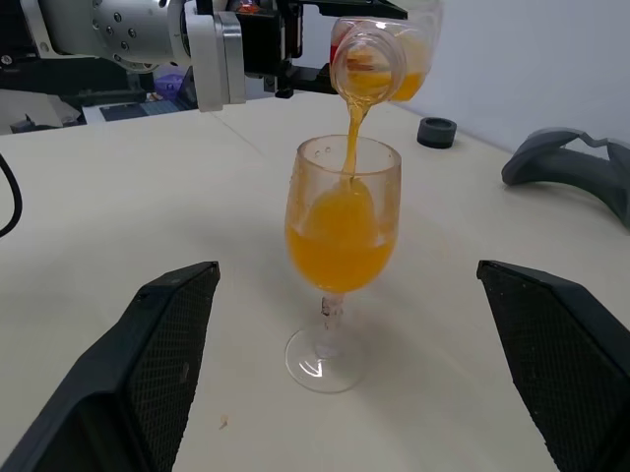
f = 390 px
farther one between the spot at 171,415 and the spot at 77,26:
spot at 77,26
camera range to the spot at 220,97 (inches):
10
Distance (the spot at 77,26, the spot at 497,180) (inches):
21
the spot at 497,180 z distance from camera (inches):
22
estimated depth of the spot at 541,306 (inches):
3
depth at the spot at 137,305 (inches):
3
